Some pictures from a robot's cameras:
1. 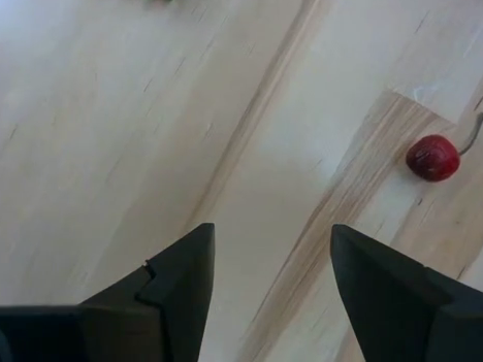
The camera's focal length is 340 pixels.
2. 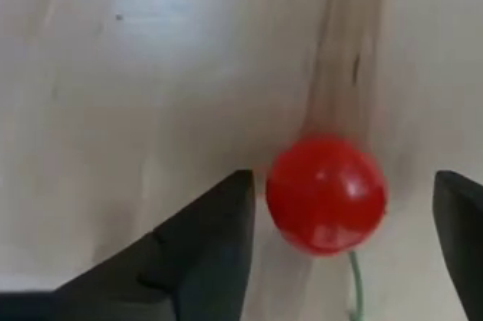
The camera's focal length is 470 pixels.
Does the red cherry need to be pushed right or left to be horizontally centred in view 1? left
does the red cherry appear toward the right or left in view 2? right
